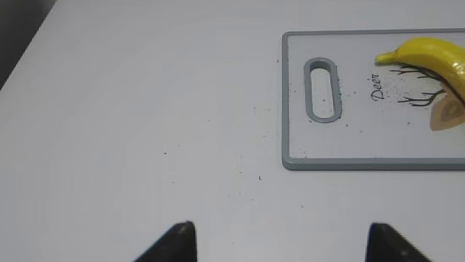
Would you say the gripper sits to the left of the board at (394, 117)? Answer yes or no.
Yes.
Does a 200 mm forward stroke of the gripper carry the fingertips past the board at (394, 117)? Answer yes or no.
No.
